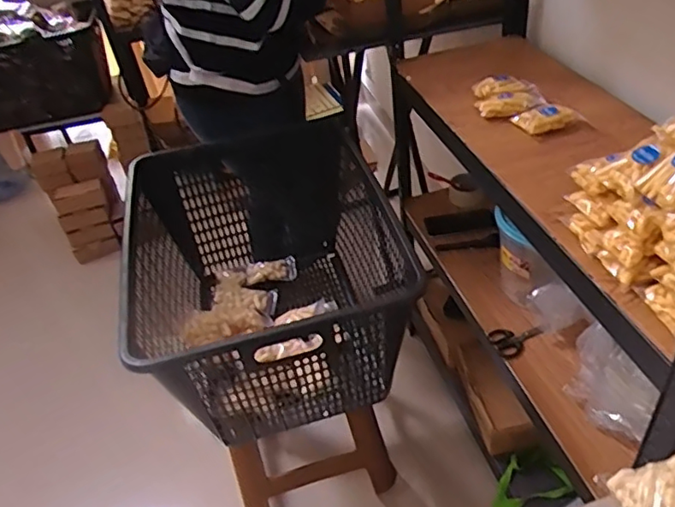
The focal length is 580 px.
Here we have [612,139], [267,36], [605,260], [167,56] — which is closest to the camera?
[605,260]

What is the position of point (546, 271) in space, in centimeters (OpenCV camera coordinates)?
(43.4, 3.8, 117.7)

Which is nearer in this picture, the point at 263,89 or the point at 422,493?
the point at 263,89

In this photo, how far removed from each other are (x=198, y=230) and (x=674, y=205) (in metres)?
0.974

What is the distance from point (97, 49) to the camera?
7.655ft

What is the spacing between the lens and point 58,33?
7.109ft

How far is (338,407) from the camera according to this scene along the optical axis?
0.998 metres

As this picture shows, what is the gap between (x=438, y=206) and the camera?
57.19 inches

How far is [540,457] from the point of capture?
129.0cm

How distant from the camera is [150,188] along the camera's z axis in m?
1.216

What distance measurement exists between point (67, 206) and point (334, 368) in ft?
5.743

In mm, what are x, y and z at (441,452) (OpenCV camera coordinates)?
(297, 565, 1623)

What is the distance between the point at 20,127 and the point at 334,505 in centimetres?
198.2

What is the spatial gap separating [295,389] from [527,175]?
0.485 metres

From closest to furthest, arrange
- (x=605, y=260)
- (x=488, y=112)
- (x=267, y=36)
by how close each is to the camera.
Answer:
(x=605, y=260) < (x=488, y=112) < (x=267, y=36)

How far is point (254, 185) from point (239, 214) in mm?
78

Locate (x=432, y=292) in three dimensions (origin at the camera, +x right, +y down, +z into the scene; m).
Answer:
(0.270, 0.111, 1.625)

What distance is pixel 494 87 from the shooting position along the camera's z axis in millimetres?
1037

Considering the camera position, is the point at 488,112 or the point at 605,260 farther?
the point at 488,112

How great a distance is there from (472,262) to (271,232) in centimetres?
47.9

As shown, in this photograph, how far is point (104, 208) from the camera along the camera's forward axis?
7.474 ft

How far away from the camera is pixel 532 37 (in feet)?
4.118

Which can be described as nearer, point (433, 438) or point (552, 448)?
point (552, 448)
